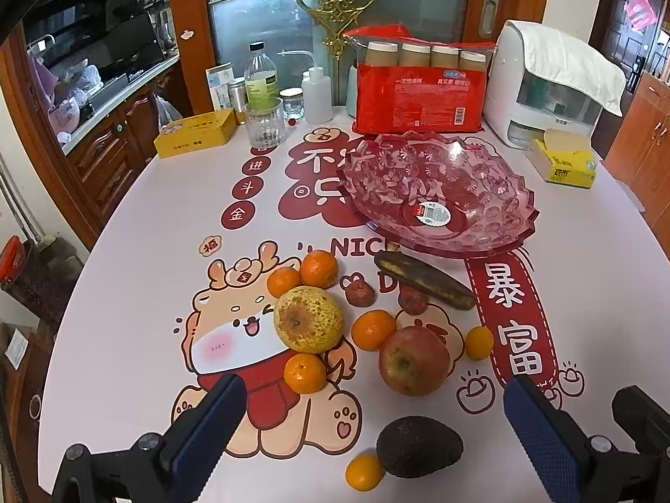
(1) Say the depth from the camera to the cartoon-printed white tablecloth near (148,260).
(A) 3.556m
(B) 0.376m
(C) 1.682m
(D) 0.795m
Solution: (B)
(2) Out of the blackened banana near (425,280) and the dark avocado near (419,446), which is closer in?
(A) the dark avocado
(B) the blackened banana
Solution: (A)
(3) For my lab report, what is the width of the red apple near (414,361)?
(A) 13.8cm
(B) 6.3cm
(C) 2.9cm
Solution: (B)
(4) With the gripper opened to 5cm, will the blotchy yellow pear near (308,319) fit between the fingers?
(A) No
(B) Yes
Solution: (A)
